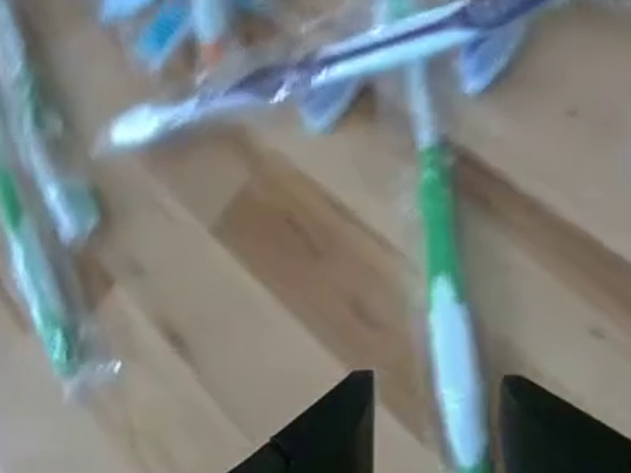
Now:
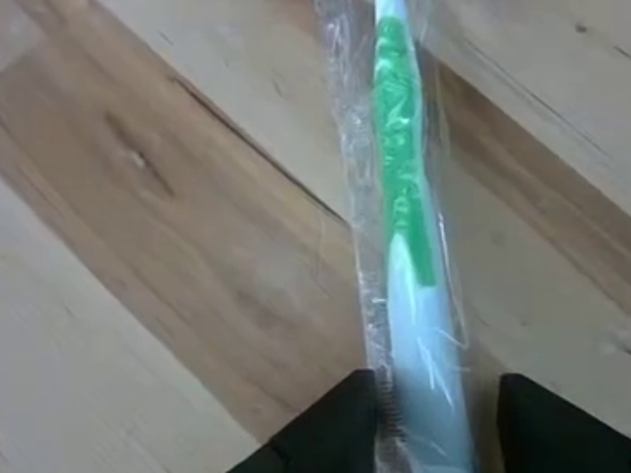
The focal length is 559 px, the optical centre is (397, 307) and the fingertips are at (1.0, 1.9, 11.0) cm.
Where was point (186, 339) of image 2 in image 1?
[337, 337]
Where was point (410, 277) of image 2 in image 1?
[448, 298]
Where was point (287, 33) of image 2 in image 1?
[383, 156]
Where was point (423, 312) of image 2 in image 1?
[454, 322]
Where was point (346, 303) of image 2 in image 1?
[416, 317]
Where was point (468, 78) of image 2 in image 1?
[496, 165]
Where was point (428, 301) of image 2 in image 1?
[457, 314]
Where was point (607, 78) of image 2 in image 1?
[587, 147]
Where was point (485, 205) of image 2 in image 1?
[501, 247]
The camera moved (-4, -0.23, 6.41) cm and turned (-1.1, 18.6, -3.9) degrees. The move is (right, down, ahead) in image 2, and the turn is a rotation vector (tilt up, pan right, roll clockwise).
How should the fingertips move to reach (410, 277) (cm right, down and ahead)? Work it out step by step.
Same point in image 1: (448, 298)
Lens distortion: small
With the camera's turn undone = (448, 298) rotated by (1.1, -18.6, 3.9) degrees = (265, 284)
Disparity in x = 265 − 410 = -145 px
Pixels from centre = 265 − 397 = -132 px
Depth = (focal length × move right − pixels from centre × move ahead) ÷ disparity = (559 × (-4) − (-132) × 6.41) ÷ (-145) = (-2236 − (-846.12)) ÷ (-145) = -1389.88 ÷ (-145) = 9.6 cm
Right of the camera = (x − centre x) × depth ÷ focal length = (410 − 397) × 9.6 ÷ 559 = 0.2 cm
Down from the camera = (y − centre y) × depth ÷ focal length = (277 − 307) × 9.6 ÷ 559 = -0.5 cm
Offset = (right, down, depth) − fingertips = (0.2, -0.5, 9.6) − (1.0, 1.9, 11.0) = (-0.8, -2.4, -1.4) cm
Between the fingers? no
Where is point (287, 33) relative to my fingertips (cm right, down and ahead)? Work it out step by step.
Same point in image 1: (383, 156)
Lens distortion: small
With the camera's turn undone = (383, 156) rotated by (1.1, -18.6, 3.9) degrees = (204, 128)
Disparity in y = 128 − 33 = 95 px
Pixels from centre = 128 − 307 = -179 px
Depth = (focal length × move down − pixels from centre × move ahead) ÷ disparity = (559 × (-0.23) − (-179) × 6.41) ÷ 95 = (-128.57 − (-1147.39)) ÷ 95 = 1018.82 ÷ 95 = 10.7 cm
Right of the camera = (x − centre x) × depth ÷ focal length = (287 − 397) × 10.7 ÷ 559 = -2.1 cm
Down from the camera = (y − centre y) × depth ÷ focal length = (33 − 307) × 10.7 ÷ 559 = -5.2 cm
Offset = (right, down, depth) − fingertips = (-2.1, -5.2, 10.7) − (1.0, 1.9, 11.0) = (-3.1, -7.1, -0.3) cm
Between the fingers? no
